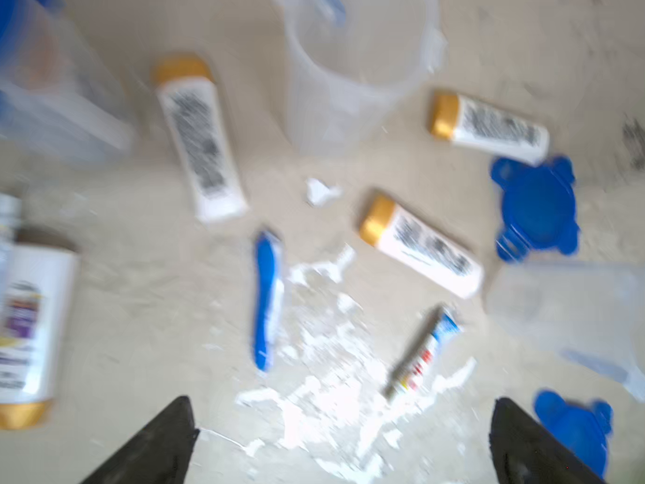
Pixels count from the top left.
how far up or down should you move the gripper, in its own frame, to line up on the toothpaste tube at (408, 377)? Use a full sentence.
The up/down move of the end effector in its own frame that lines it up with the toothpaste tube at (408, 377) is 5.7 inches down.
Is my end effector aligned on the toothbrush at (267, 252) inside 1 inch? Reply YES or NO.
NO
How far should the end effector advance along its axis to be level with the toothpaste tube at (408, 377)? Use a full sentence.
The forward offset of the toothpaste tube at (408, 377) from the gripper's fingertips along the gripper's pointing direction is 5.5 inches.
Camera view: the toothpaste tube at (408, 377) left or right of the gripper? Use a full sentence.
The side of the gripper that the toothpaste tube at (408, 377) is on is the right.
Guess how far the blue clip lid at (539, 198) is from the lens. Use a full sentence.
The blue clip lid at (539, 198) appears at a camera distance of 13.1 inches.
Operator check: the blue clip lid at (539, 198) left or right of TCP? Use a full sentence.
Horizontally, the blue clip lid at (539, 198) is offset from the gripper to the right.
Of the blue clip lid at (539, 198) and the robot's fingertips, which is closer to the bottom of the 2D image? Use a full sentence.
The robot's fingertips are nearer the bottom of the 2D image than the blue clip lid at (539, 198).
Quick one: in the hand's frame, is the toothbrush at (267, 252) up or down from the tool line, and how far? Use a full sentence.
The up/down offset of the toothbrush at (267, 252) from the tool axis, in the gripper's frame, is 1.6 inches down.
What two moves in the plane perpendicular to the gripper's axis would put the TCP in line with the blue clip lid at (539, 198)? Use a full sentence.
In gripper coordinates, pointing the fingers straight at the blue clip lid at (539, 198) calls for a shift of 8.2 inches right and 1.0 inches down.
